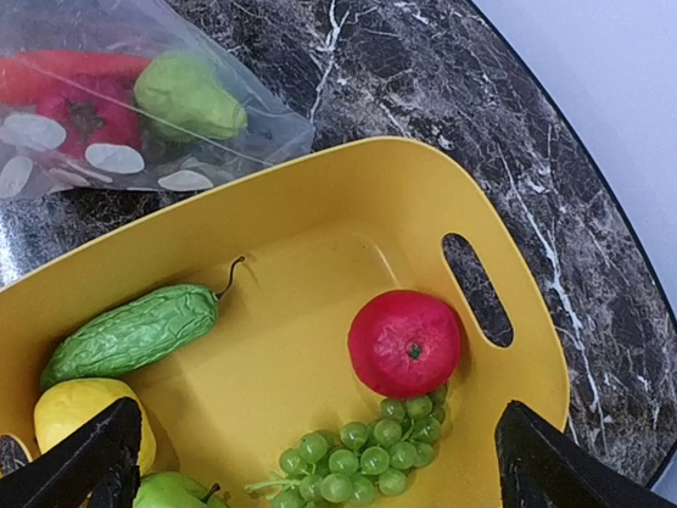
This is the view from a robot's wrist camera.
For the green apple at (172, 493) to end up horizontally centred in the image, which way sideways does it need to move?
right
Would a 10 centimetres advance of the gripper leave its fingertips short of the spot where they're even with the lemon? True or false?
false
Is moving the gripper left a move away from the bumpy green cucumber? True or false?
false
